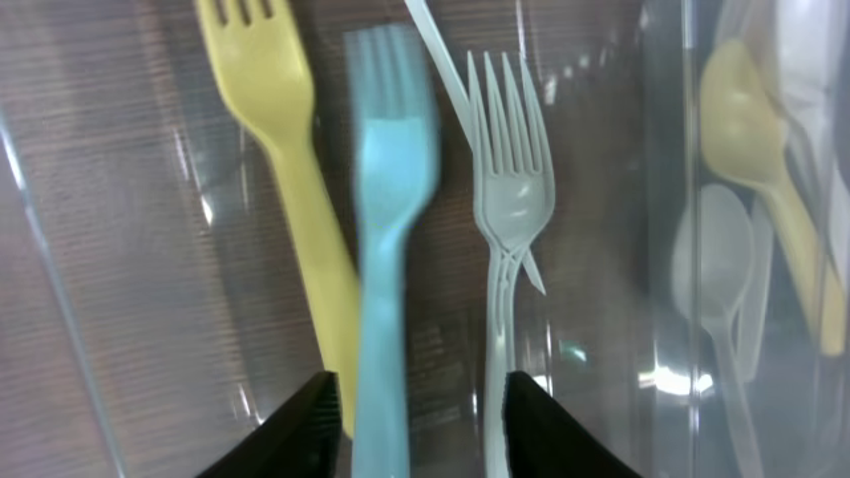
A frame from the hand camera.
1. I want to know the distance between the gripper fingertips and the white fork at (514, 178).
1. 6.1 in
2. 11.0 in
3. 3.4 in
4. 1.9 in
3. 3.4 in
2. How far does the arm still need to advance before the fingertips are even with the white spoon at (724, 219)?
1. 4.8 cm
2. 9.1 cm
2. 9.1 cm
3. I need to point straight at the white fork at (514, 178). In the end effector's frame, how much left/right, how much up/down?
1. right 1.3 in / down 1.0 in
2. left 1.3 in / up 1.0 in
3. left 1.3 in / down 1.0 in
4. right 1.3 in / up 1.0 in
4. right 1.3 in / up 1.0 in
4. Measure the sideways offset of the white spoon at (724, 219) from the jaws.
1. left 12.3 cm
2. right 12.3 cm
2. right 12.3 cm
